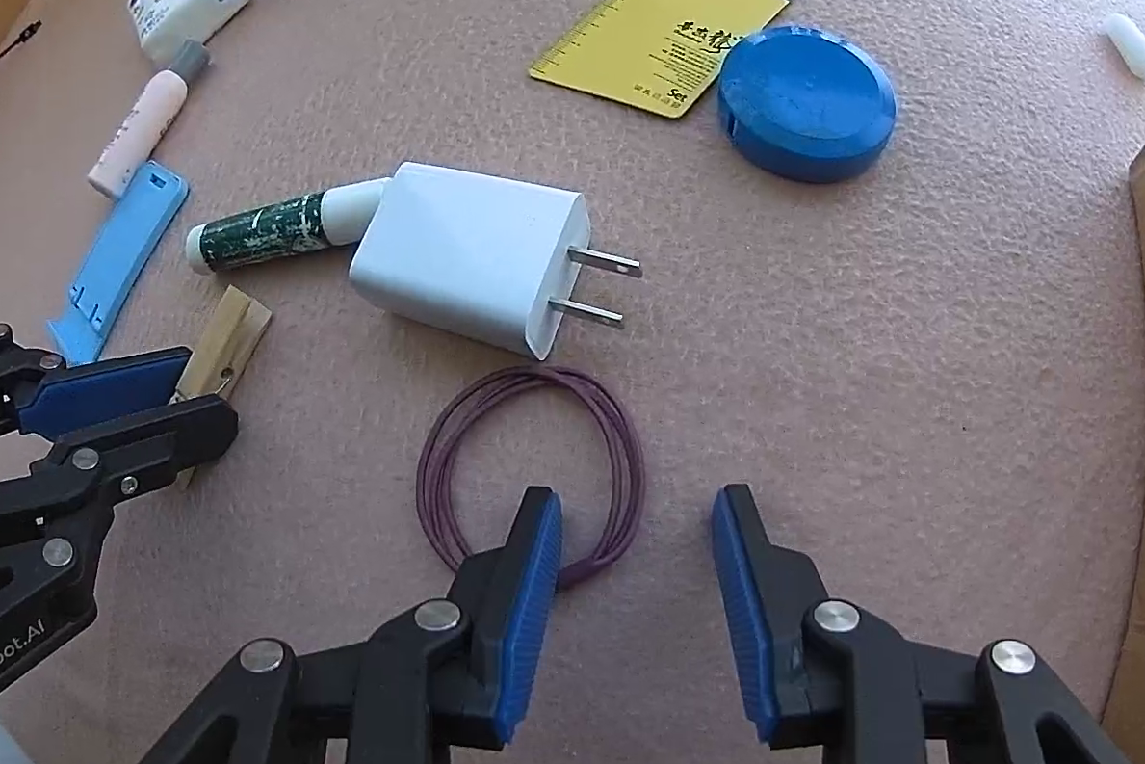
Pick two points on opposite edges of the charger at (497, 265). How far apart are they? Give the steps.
Physical span ≈ 3.5 cm
Edges: (474, 337), (524, 182)
Span in the image = √((524 − 474)² + (337 − 182)²) = 163 px
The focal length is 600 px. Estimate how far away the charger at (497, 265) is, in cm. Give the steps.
Depth = focal length × physical span ÷ span in the image = 600 × 3.5 ÷ 163 = 12.9 cm
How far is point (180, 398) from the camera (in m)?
0.130
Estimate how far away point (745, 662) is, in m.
0.077
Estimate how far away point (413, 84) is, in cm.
16.4
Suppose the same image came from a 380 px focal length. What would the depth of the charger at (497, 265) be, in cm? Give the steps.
Depth = focal length × physical span ÷ span in the image = 380 × 3.5 ÷ 163 = 8.2 cm
